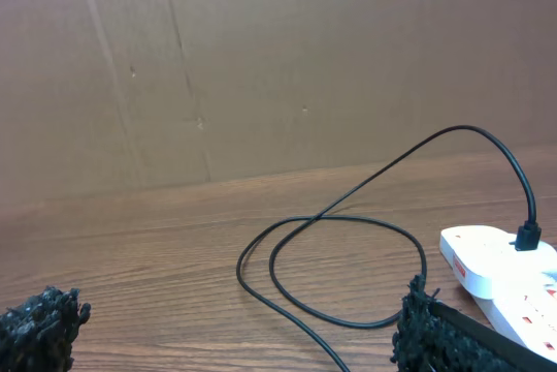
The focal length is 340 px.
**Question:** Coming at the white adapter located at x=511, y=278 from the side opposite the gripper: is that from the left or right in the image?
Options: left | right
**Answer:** right

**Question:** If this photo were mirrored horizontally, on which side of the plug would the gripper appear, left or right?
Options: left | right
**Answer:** right

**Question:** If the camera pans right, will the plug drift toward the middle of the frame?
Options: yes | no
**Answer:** yes

